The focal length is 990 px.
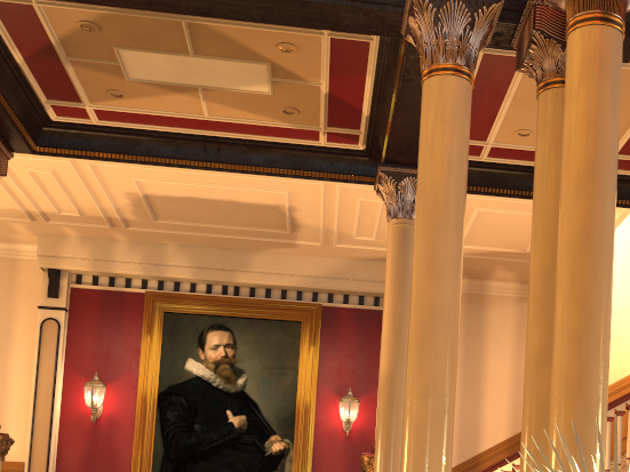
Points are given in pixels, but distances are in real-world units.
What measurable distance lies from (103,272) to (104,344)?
40.0 inches

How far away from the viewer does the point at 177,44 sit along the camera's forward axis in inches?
361

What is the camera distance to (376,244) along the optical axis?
1415 centimetres

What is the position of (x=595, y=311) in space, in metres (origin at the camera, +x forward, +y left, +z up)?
(5.89, -1.66, -0.42)

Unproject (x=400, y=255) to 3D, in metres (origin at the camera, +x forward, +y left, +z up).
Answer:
(10.18, -0.84, -0.18)

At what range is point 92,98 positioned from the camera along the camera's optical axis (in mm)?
10332

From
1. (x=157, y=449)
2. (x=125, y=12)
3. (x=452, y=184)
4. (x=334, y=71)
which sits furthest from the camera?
(x=157, y=449)

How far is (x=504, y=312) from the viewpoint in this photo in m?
15.3

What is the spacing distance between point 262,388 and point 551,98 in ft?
27.7

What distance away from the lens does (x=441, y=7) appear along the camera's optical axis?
23.9ft

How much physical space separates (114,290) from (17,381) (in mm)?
1892

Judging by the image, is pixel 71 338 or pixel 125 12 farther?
pixel 71 338

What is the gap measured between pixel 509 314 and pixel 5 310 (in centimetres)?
741

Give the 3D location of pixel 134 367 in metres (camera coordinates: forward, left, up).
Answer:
(14.79, 2.60, -1.89)

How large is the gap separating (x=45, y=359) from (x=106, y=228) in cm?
210

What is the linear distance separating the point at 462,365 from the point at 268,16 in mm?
8298

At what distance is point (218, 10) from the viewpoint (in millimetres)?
7961

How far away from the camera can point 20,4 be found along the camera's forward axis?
882 centimetres

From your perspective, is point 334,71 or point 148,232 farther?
point 148,232

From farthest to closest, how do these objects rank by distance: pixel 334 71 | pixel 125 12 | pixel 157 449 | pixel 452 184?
pixel 157 449 > pixel 334 71 > pixel 125 12 > pixel 452 184

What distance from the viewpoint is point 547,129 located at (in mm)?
7189

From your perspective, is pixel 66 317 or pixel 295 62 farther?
pixel 66 317

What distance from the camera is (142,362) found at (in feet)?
48.4
